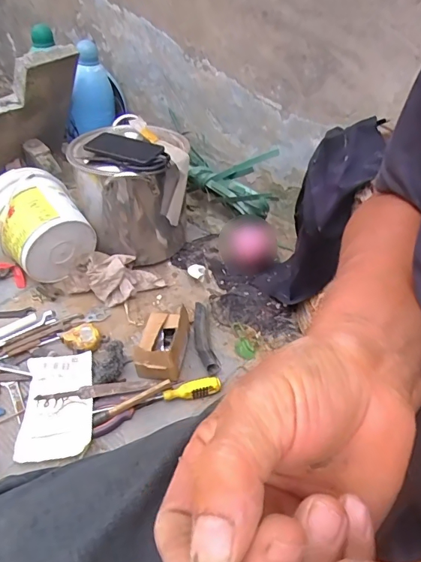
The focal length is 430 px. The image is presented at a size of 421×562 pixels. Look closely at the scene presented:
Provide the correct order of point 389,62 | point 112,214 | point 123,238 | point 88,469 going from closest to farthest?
1. point 88,469
2. point 389,62
3. point 123,238
4. point 112,214

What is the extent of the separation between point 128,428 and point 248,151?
0.778m

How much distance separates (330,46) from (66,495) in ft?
3.137

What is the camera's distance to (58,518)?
0.762 feet

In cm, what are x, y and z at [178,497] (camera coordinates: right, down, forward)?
(-1.2, 8.2, 16.3)

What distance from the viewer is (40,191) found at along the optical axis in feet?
2.994

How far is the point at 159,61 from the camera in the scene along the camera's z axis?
1169 mm

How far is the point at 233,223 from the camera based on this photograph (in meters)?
1.085

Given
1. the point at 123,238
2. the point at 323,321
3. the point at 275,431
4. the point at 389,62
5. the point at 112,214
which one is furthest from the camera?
the point at 112,214

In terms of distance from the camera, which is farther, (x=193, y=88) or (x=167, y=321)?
(x=193, y=88)

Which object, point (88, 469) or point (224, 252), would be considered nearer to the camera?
point (88, 469)

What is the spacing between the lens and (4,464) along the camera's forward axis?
67.6cm

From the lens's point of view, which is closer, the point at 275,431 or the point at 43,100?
the point at 275,431

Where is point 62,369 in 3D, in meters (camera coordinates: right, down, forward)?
(-0.265, 0.158, 0.755)

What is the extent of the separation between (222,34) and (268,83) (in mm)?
165

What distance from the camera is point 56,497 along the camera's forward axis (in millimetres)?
242

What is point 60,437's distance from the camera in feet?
2.306

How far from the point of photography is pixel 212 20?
1019mm

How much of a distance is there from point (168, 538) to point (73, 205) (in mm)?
878

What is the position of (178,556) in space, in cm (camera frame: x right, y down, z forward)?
(-1.1, 8.9, 13.8)

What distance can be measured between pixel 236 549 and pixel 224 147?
117.6 centimetres

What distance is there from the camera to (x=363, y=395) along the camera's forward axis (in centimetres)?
17.6

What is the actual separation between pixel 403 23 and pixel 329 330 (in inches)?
32.23
